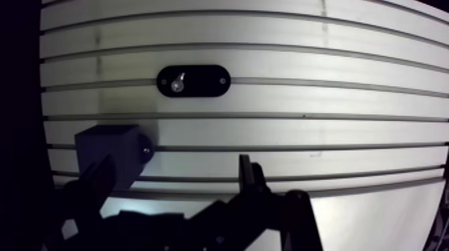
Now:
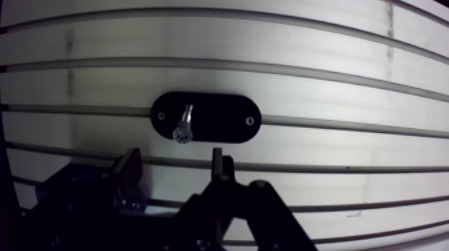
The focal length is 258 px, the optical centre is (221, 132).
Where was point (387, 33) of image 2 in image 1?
[321, 14]
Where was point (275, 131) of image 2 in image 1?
[242, 88]
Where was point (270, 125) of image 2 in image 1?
[238, 84]
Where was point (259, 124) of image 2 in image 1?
[229, 83]
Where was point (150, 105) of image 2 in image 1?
[156, 76]
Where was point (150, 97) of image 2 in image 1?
[156, 70]
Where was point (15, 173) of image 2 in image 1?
[49, 141]
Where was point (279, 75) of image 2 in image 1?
[242, 50]
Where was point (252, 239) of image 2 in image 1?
[235, 175]
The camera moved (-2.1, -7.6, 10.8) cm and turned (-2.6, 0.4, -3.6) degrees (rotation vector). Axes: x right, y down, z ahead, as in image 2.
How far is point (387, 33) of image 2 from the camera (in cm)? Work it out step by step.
Match in image 1: (321, 14)
Lens distortion: too large to triangulate
Depth ~ 22.4 cm
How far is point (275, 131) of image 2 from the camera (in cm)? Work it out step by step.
Match in image 1: (242, 88)
Lens distortion: small
With the camera's turn undone = (242, 88) rotated by (2.6, -0.4, 3.6) degrees = (243, 77)
Shift in y = 77 - 131 = -54 px
Pixels from centre = 77 - 132 = -55 px
Depth = (focal length * move down - pixels from centre * move ahead) / shift = (258 * (-7.6) - (-55) * 10.8) / (-54) = (-1960.8 - (-594)) / (-54) = -1366.8 / (-54) = 25.3 cm
